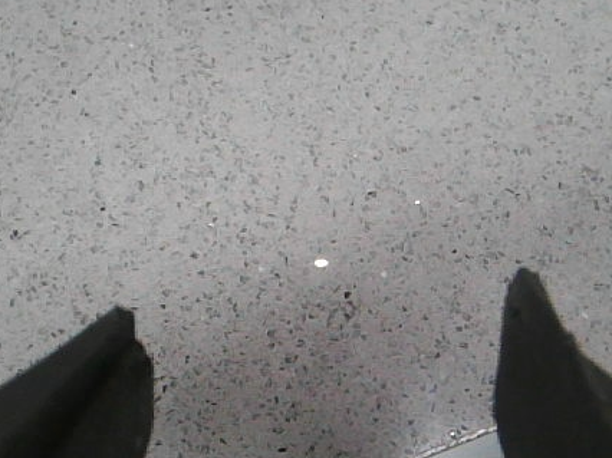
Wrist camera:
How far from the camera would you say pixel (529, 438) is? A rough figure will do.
about 4 inches
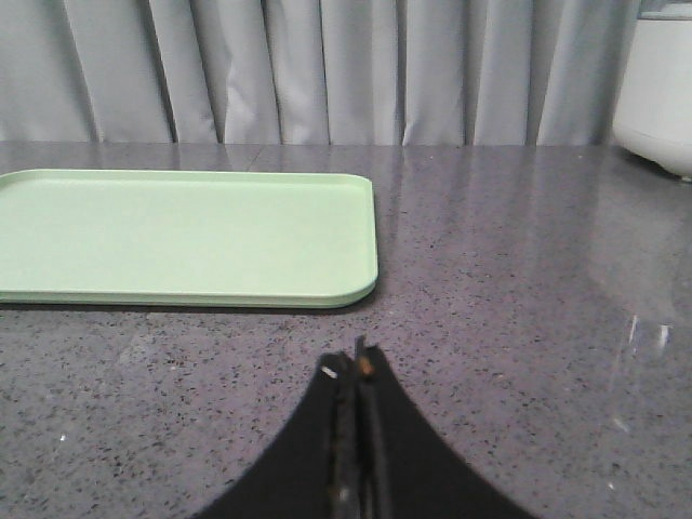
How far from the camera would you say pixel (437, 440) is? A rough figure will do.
about 3 inches
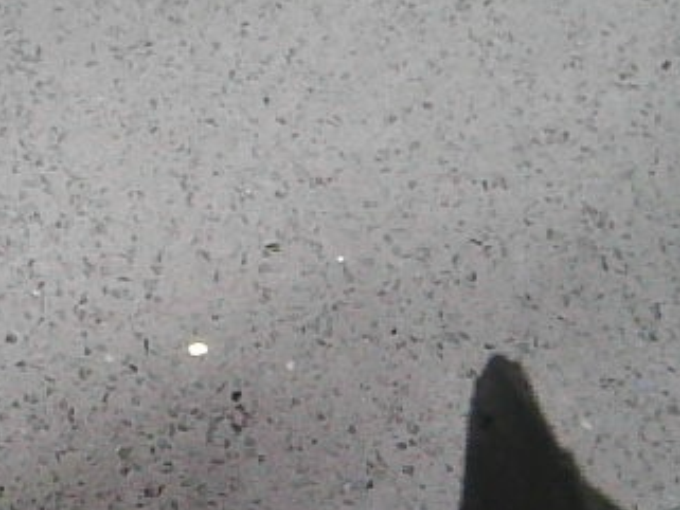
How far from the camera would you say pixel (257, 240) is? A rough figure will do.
about 11 inches
